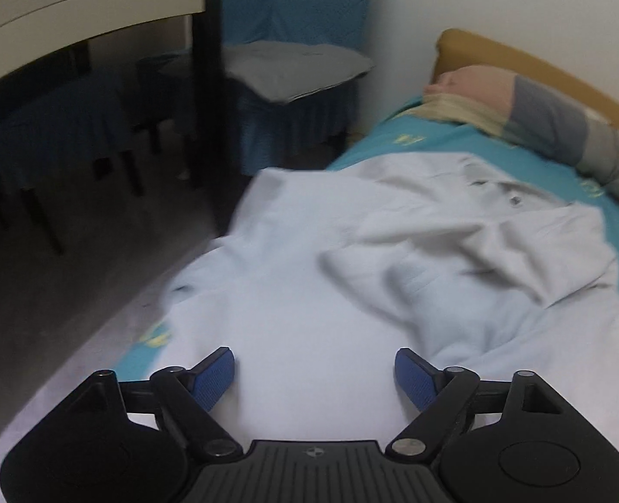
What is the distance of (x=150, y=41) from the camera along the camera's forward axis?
86.6cm

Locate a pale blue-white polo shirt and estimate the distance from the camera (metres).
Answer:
(313, 303), 0.191 metres

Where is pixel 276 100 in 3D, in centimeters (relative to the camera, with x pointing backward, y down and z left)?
(-56.0, -28.7, 6.2)

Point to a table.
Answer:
[74, 22]

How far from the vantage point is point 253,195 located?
291 millimetres

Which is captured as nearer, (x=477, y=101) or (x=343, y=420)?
(x=343, y=420)

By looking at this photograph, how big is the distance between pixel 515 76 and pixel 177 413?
695mm

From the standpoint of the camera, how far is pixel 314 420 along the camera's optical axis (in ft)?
0.447

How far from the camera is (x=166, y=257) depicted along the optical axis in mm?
778

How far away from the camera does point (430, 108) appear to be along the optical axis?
484 millimetres

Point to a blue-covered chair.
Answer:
(273,127)

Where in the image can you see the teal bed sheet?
(403, 148)

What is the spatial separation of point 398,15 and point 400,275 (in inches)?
39.95

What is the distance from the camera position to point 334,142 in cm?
100.4

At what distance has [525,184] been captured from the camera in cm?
30.1

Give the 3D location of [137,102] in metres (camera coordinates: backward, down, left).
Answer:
(-0.987, -0.569, 0.643)

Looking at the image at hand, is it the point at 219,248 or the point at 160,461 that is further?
the point at 219,248

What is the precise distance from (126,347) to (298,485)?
0.682 meters

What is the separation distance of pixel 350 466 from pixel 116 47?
124.5 centimetres

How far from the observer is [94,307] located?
0.645 meters

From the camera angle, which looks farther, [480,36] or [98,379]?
[480,36]
